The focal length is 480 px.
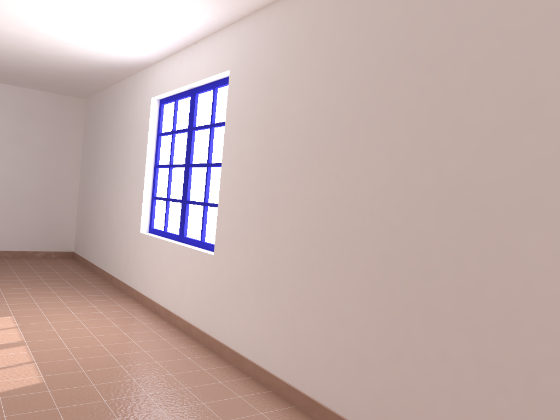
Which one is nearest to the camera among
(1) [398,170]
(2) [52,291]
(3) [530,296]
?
(3) [530,296]

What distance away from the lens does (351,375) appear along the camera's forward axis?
245cm

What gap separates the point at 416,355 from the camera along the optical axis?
2130 mm

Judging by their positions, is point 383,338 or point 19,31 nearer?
point 383,338

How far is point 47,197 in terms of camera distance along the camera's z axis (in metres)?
7.36

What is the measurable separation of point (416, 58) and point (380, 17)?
361 millimetres

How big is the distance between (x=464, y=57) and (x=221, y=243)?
221 centimetres

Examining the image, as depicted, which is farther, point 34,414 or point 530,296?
point 34,414

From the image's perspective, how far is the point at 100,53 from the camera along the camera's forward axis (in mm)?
4890

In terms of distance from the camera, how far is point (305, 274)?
2.80 metres

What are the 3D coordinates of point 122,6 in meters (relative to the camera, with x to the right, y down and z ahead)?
(-1.17, -1.50, 3.58)

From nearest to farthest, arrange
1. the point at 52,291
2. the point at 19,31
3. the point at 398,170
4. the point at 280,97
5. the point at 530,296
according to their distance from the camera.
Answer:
1. the point at 530,296
2. the point at 398,170
3. the point at 280,97
4. the point at 19,31
5. the point at 52,291

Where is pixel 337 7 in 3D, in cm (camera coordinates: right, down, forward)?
(32, -114, 272)

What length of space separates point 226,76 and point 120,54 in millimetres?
1556

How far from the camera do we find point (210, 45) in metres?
4.03

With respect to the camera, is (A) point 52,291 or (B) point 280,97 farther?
(A) point 52,291

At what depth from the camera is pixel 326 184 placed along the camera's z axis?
270cm

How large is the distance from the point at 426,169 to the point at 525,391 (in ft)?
3.13

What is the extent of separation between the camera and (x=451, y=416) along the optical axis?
1969 mm

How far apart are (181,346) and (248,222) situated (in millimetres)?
1141

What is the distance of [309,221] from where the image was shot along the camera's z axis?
280 cm

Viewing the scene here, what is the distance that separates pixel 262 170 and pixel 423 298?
1507 mm

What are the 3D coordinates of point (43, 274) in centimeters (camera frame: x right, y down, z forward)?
(-295, 81, 604)
